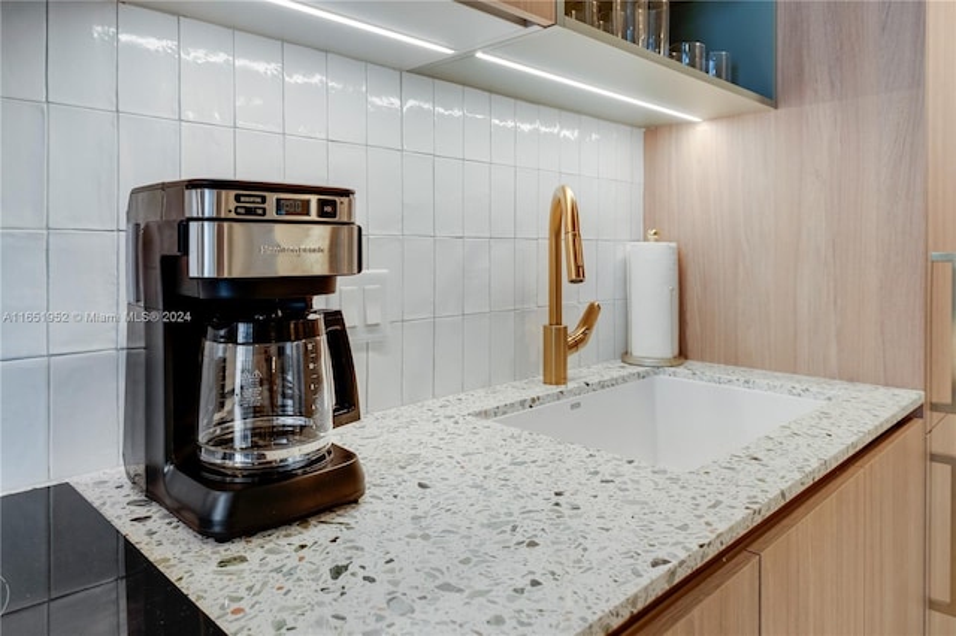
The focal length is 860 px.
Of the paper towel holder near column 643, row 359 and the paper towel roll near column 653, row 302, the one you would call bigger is the paper towel holder.
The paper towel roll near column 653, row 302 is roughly 0.10 meters across.
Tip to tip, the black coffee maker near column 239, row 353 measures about 0.40 meters.
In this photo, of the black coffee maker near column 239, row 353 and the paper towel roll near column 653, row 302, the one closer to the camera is the black coffee maker.
